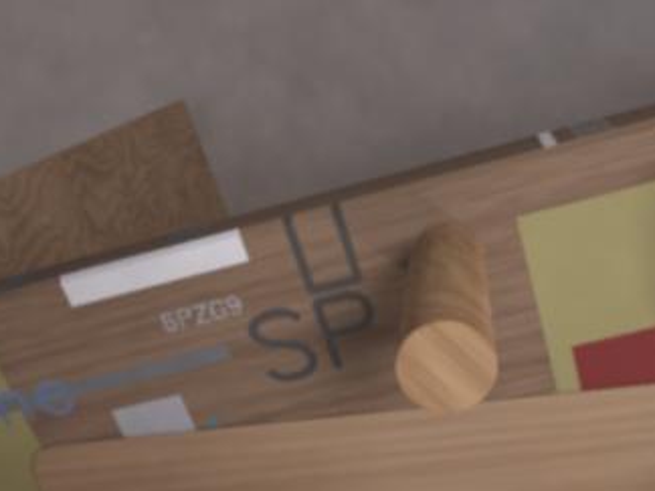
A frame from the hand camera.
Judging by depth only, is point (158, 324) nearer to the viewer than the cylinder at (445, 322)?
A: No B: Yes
A: No
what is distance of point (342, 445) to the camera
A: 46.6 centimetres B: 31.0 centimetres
B: 31.0 centimetres
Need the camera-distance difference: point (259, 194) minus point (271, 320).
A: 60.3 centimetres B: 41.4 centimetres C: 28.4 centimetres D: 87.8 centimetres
D: 87.8 centimetres
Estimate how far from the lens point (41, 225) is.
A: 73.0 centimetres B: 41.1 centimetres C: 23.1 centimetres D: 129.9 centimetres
A: 73.0 centimetres
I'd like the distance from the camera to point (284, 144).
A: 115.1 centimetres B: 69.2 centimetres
A: 115.1 centimetres
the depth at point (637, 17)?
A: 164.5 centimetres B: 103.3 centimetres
B: 103.3 centimetres
